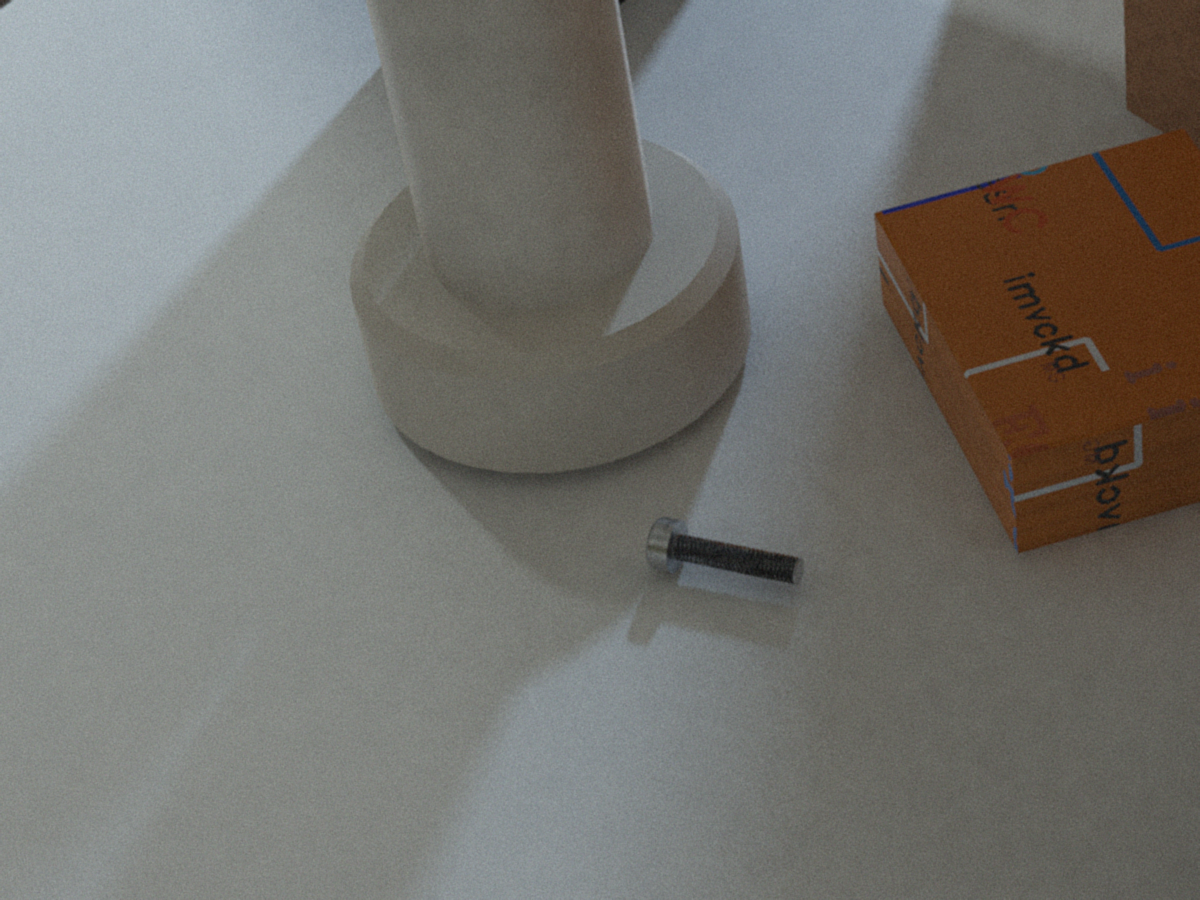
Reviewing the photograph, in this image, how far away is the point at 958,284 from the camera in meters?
0.62

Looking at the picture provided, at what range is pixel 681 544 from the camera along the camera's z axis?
0.60 metres

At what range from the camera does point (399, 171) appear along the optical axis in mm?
732

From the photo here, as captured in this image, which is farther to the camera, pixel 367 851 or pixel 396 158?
pixel 396 158

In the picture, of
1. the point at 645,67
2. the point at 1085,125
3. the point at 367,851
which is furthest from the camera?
the point at 645,67

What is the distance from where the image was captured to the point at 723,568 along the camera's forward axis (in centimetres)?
60.3

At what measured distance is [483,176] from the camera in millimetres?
604

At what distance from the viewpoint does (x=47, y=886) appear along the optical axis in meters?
0.57

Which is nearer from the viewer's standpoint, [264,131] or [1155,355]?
[1155,355]

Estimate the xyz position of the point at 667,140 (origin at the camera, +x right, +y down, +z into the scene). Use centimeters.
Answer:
(1.7, -7.8, 72.6)

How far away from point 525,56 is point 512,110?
0.01 m

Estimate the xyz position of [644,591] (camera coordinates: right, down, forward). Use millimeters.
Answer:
(9, 30, 608)

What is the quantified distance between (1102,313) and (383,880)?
7.55 inches

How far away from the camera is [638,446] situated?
2.079ft

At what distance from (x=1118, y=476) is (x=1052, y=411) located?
0.064ft

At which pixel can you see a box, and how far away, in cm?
(1061, 332), 60.7 cm

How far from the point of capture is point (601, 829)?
56.1 centimetres

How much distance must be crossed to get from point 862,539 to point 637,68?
18.9 centimetres
